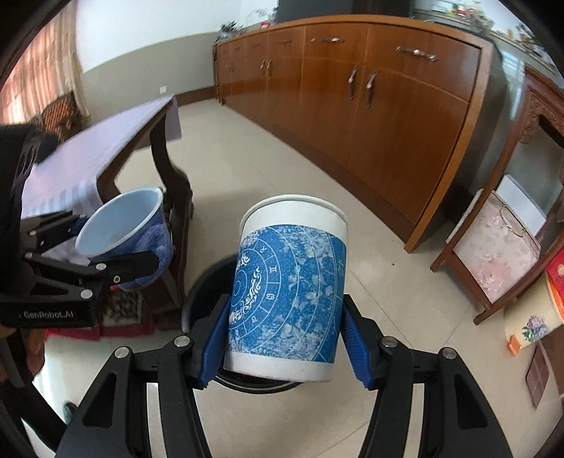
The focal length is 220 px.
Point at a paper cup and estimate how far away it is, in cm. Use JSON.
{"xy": [286, 299], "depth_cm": 8.5}
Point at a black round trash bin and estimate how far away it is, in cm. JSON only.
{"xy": [216, 282], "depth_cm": 36.5}
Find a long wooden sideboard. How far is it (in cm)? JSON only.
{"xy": [392, 104], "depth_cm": 51.6}
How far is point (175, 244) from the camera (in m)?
0.569
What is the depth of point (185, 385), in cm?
5.2
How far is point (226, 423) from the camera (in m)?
0.354
